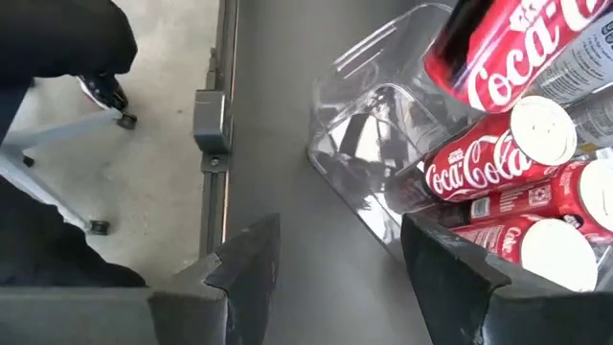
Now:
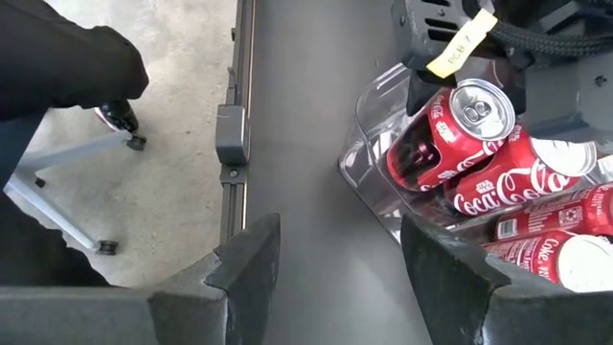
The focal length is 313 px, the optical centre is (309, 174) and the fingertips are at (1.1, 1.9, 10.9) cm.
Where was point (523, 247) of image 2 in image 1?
[487, 238]
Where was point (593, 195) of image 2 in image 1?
[562, 174]
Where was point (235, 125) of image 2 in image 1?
[214, 111]
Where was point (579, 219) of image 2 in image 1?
[548, 199]
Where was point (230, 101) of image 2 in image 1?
[210, 85]
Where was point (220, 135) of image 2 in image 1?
[198, 122]
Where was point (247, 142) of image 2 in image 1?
[229, 129]
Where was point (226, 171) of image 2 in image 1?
[207, 159]
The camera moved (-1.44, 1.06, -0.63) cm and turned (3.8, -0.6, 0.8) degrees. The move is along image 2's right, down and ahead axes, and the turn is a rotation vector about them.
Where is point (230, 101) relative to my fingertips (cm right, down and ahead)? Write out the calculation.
Same point in image 1: (210, 85)
Lens distortion: small
Corrected for the turn = (210, 85) rotated by (-3.8, 0.6, -0.8) degrees = (214, 109)
Parallax in x = 214 − 230 = -16 px
Pixels from centre = 214 − 309 = -95 px
Depth = (focal length × move right − pixels from centre × move ahead) ÷ parallax = (313 × (-1.44) − (-95) × (-0.63)) ÷ (-16) = (-450.72 − 59.85) ÷ (-16) = -510.57 ÷ (-16) = 31.9 cm
Right of the camera ≈ -8.2 cm
Down from the camera ≈ -7.5 cm
Offset = (right, down, depth) − fingertips = (-8.2, -7.5, 31.9) − (1.1, 1.9, 10.9) = (-9.3, -9.4, 21.0) cm
If I closed now, would that point be between the fingertips? no
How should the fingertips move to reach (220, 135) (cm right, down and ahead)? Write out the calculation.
Same point in image 1: (198, 122)
Lens distortion: small
Corrected for the turn = (198, 122) rotated by (-3.8, 0.6, -0.8) degrees = (202, 145)
Parallax in x = 202 − 220 = -18 px
Pixels from centre = 202 − 309 = -107 px
Depth = (focal length × move right − pixels from centre × move ahead) ÷ parallax = (313 × (-1.44) − (-107) × (-0.63)) ÷ (-18) = (-450.72 − 67.41) ÷ (-18) = -518.13 ÷ (-18) = 28.8 cm
Right of the camera = (x − centre x) × depth ÷ focal length = (220 − 309) × 28.8 ÷ 313 = -8.2 cm
Down from the camera = (y − centre y) × depth ÷ focal length = (135 − 174) × 28.8 ÷ 313 = -3.6 cm
Offset = (right, down, depth) − fingertips = (-8.2, -3.6, 28.8) − (1.1, 1.9, 10.9) = (-9.3, -5.5, 17.9) cm
If I closed now, would that point be between the fingertips? no
